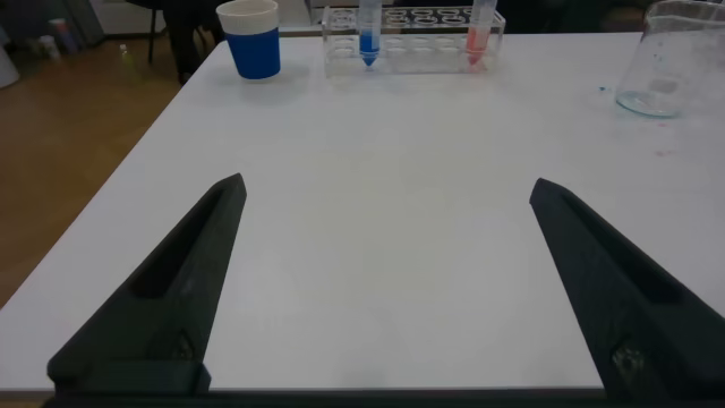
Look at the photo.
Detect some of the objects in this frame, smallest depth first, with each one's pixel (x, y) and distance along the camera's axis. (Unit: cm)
1. glass beaker: [681, 41], 36.6 cm
2. blue and white cup: [250, 27], 44.6 cm
3. tube with blue liquid: [366, 24], 47.2 cm
4. tube with red liquid: [475, 24], 47.7 cm
5. clear test tube rack: [429, 40], 51.7 cm

